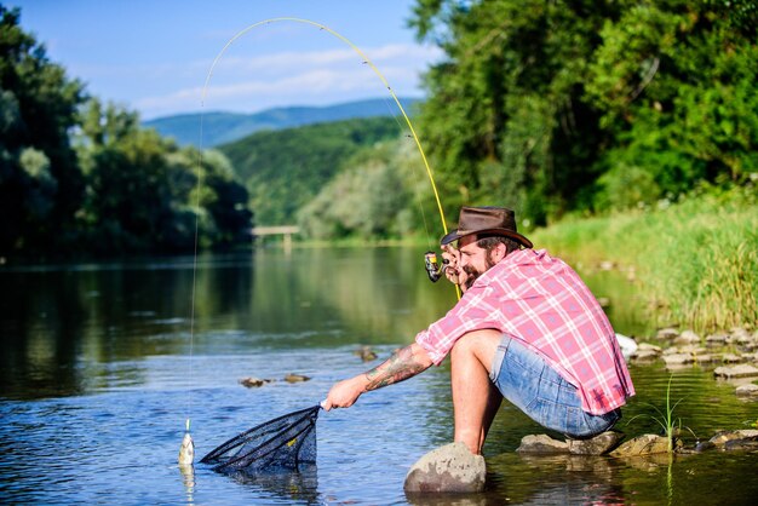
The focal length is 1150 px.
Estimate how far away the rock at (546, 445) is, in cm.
699.6
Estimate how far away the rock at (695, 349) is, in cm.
1118.0
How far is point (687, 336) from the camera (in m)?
12.312
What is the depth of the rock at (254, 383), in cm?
1057.0
